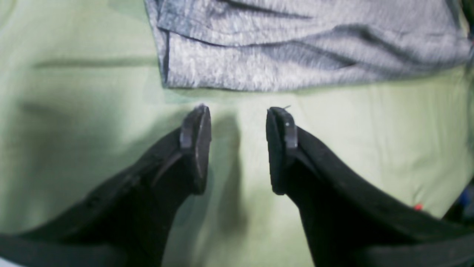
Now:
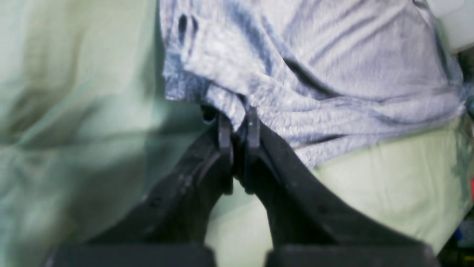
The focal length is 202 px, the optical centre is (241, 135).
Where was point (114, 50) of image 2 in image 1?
out of view
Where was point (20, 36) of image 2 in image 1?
out of view
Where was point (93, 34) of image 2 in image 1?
out of view
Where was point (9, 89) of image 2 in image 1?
out of view
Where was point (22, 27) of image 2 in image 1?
out of view
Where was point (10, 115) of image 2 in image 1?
out of view
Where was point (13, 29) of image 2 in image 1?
out of view
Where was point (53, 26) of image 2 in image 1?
out of view
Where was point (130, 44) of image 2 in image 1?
out of view
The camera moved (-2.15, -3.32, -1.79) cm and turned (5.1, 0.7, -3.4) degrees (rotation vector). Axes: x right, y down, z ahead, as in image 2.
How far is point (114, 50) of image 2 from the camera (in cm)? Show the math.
In image 1: out of view, so can't triangulate
Estimated depth ≈ 13.2 cm
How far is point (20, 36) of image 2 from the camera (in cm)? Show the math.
In image 1: out of view, so can't triangulate
Estimated depth ≈ 11.3 cm
